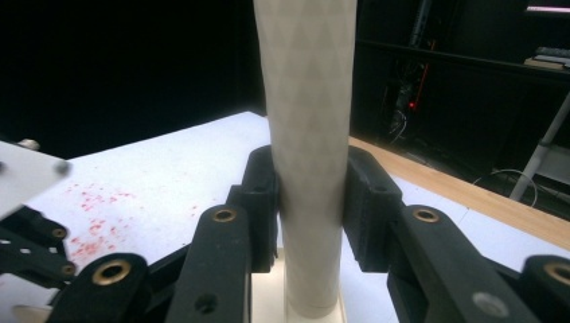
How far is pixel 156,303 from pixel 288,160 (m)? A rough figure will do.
Around 0.05 m, point to point.
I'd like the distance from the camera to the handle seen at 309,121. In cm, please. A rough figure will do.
Somewhere near 7 cm.
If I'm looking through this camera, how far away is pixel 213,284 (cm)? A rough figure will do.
Approximately 5 cm.
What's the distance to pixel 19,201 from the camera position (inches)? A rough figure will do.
5 in, roughly.
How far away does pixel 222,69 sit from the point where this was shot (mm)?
It's 1264 mm away.
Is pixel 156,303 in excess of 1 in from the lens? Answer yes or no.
Yes
